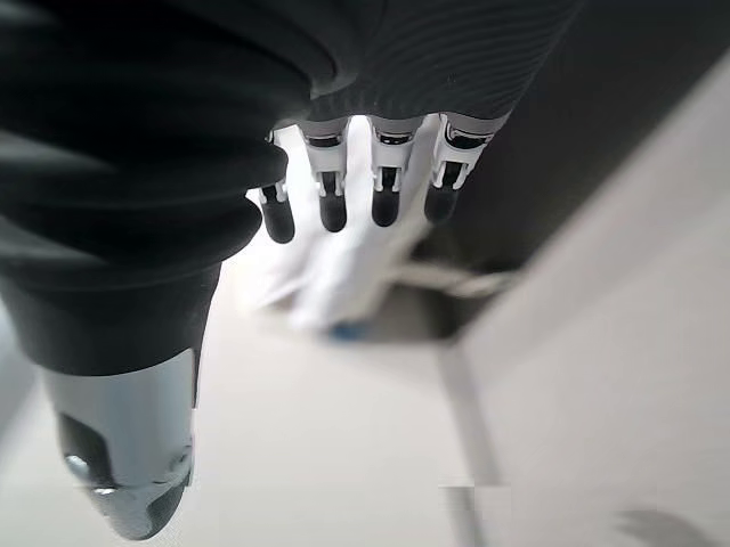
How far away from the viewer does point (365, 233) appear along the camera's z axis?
856mm

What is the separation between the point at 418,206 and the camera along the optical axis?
2.698 feet

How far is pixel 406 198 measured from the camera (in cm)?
80.2
